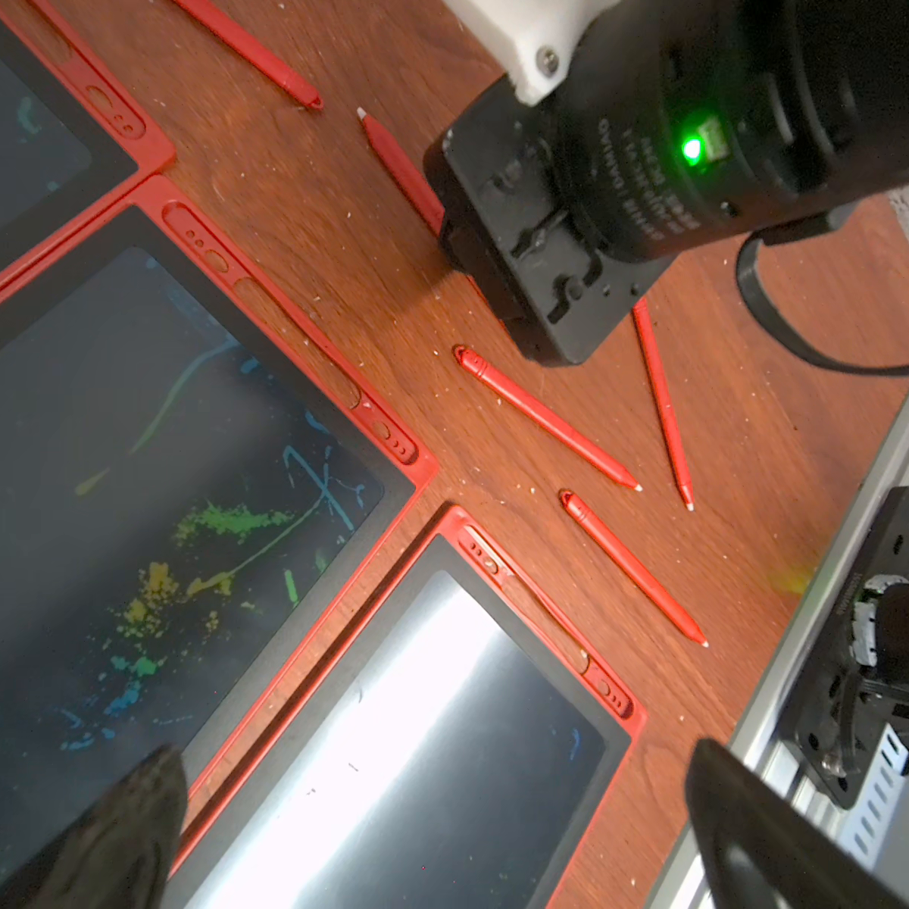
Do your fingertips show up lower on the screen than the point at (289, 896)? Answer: no
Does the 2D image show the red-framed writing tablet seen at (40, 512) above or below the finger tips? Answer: above
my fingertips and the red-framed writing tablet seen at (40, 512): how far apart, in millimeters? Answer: 144 millimeters
